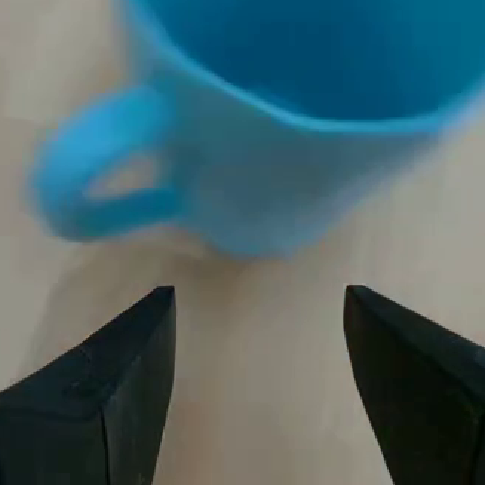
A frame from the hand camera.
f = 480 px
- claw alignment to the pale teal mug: Right by 2.4 cm, then up by 5.1 cm.
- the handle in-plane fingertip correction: Left by 3.2 cm, then up by 3.8 cm.
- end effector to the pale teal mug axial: 8.3 cm.
